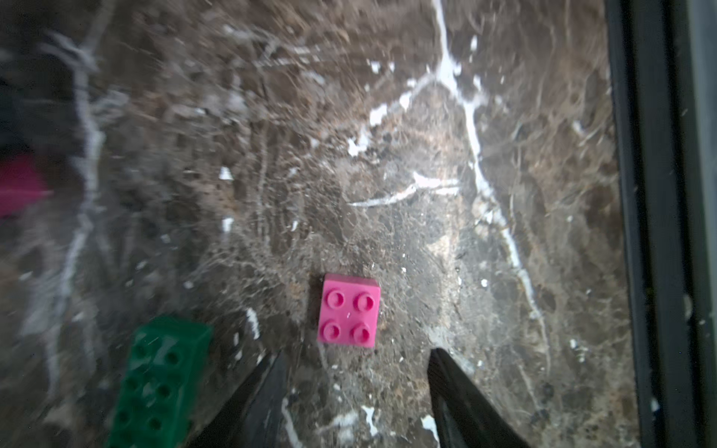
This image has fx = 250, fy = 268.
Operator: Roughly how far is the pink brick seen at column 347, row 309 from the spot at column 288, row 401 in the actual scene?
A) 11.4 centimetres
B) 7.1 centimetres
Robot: B
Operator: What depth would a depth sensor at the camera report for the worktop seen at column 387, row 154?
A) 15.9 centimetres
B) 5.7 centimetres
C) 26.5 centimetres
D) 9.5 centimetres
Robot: A
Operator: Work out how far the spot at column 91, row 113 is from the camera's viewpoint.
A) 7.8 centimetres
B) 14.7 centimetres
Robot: B
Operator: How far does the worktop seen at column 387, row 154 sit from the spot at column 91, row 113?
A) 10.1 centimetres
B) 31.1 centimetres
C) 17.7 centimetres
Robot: C
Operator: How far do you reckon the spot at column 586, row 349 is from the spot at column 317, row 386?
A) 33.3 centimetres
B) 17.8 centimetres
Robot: B
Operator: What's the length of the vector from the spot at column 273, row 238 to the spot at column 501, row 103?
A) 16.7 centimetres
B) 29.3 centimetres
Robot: A
